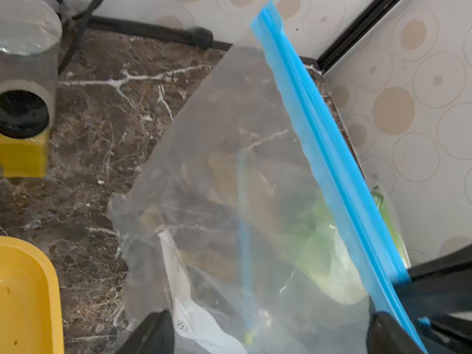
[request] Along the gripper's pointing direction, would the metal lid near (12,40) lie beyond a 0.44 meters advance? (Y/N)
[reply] N
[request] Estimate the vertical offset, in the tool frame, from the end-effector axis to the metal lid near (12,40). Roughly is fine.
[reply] Up: 0.05 meters
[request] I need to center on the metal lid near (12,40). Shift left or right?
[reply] Left
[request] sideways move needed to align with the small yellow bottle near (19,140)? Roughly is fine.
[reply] Left: 0.23 meters
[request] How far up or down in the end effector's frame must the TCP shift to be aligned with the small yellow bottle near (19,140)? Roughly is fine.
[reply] Down: 0.03 meters
